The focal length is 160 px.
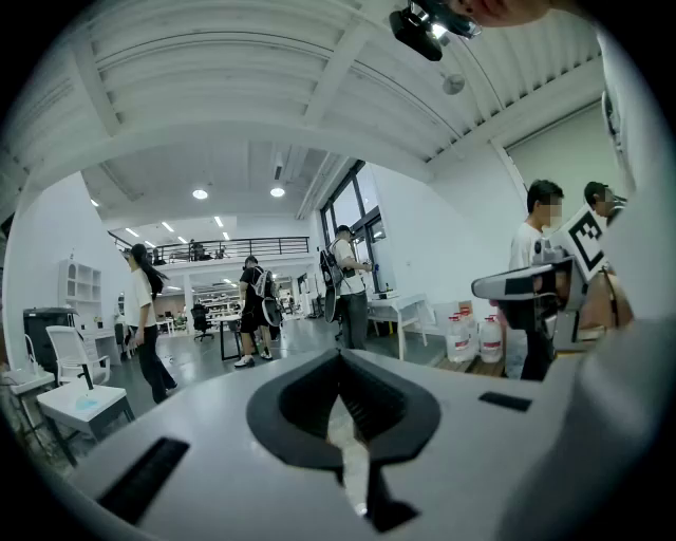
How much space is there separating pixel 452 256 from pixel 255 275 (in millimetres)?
3038

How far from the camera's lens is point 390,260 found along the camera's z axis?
3.683 metres

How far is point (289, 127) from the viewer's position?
1.102 metres

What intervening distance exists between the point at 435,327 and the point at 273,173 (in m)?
6.734

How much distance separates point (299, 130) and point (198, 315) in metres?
5.827

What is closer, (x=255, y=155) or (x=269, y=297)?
(x=269, y=297)

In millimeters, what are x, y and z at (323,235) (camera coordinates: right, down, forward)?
(-561, -1484, 6629)

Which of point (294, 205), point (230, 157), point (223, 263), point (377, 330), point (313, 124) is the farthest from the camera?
point (294, 205)

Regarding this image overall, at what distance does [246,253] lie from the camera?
6.323 metres

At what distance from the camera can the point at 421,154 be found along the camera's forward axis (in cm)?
195.4

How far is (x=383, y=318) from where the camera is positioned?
7.617 ft

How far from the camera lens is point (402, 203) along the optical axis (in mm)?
2792

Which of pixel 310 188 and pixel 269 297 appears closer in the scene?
pixel 269 297

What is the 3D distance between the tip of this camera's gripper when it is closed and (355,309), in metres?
1.800

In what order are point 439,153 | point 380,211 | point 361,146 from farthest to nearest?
point 380,211, point 439,153, point 361,146

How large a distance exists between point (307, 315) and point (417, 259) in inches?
206.47

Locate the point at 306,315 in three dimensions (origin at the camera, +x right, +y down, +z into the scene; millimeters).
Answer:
(-1300, 1955, 6671)

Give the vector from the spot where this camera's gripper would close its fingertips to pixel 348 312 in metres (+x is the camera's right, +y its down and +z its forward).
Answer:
(0.128, 0.467, 1.820)

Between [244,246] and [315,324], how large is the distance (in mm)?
4596

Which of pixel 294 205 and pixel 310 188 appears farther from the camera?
pixel 294 205

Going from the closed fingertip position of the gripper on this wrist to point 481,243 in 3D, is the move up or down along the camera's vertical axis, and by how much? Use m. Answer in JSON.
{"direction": "up", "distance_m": 0.411}

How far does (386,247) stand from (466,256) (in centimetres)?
198.8

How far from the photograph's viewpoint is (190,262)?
497.3 cm

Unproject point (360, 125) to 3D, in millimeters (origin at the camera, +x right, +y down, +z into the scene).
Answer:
(264, -1618, 1407)

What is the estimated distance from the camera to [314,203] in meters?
6.348

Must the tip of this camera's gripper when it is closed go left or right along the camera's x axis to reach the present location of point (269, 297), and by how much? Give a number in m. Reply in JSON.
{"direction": "left", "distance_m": 1.051}

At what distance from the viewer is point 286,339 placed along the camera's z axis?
11.372 feet
